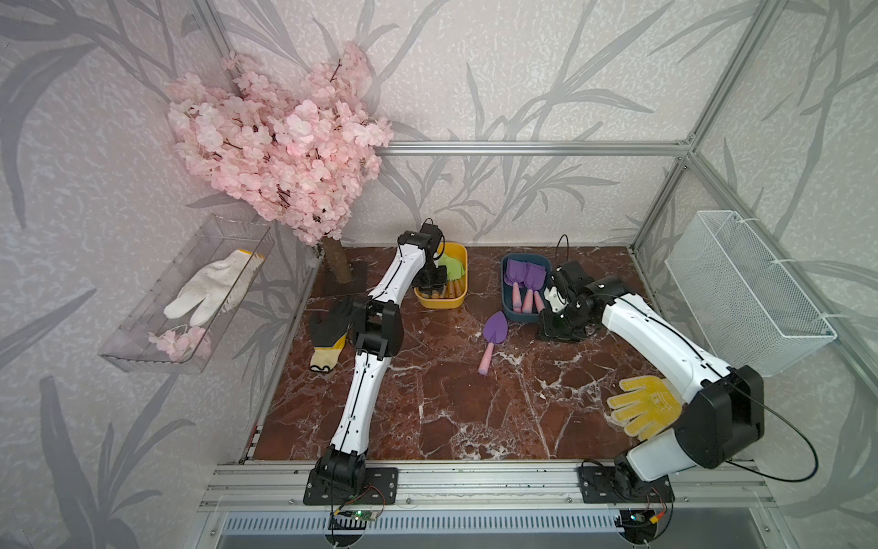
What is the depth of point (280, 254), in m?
1.053
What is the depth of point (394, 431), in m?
0.829
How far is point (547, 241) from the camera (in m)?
1.276
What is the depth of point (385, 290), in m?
0.699
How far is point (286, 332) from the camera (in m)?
1.065
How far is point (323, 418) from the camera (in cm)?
85.1
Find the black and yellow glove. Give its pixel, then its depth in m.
(323, 311), 1.057 m
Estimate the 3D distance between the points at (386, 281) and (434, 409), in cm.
36.9
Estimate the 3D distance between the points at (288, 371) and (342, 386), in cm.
16.4
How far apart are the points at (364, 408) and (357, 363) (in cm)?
8.9
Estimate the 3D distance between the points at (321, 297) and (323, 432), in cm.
42.4
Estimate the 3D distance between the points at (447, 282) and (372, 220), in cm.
41.7
